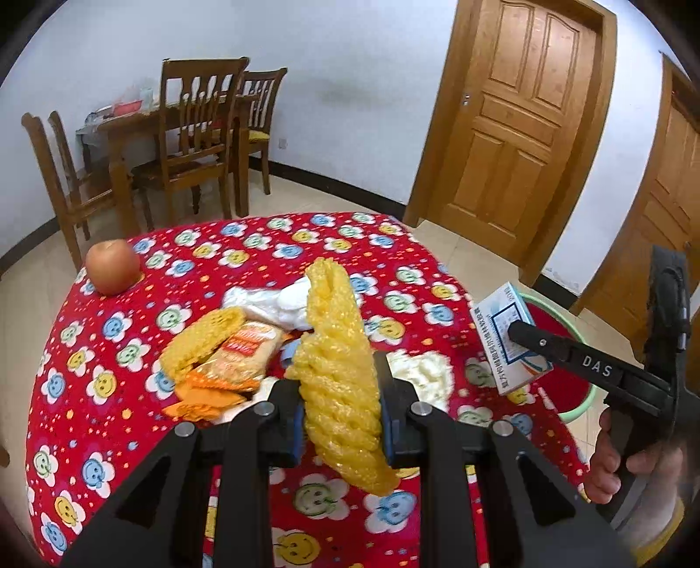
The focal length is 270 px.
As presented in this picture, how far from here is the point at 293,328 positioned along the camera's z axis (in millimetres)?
238

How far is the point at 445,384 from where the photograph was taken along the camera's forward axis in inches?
6.98

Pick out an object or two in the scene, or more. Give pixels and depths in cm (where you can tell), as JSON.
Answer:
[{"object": "yellow foam-net fruit sleeve", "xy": [339, 380]}, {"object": "reddish apple", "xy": [112, 266]}, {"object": "crumpled white plastic bag", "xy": [271, 306], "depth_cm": 23.3}, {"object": "orange snack wrapper", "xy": [245, 349], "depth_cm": 17.9}]

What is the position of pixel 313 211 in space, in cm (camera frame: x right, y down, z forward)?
(-21.3, -50.3, 167.6)

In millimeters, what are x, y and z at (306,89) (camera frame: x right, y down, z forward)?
(-294, -1436, 1530)

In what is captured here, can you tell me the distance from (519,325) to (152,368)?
12.34 inches

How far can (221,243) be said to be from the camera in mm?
340

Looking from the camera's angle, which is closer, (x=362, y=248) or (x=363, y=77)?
(x=362, y=248)

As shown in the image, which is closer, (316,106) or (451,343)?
(451,343)

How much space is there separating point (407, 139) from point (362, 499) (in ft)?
5.597

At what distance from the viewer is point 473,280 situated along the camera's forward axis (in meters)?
1.391

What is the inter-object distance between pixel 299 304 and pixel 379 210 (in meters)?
1.678

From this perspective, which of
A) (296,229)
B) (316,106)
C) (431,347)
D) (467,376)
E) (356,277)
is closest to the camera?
(467,376)

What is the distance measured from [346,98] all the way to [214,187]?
1166 millimetres

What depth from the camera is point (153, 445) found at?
0.139m

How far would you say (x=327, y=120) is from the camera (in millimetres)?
1605

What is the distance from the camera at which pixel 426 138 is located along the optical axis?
1369mm

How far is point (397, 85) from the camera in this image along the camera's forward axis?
125.1 cm
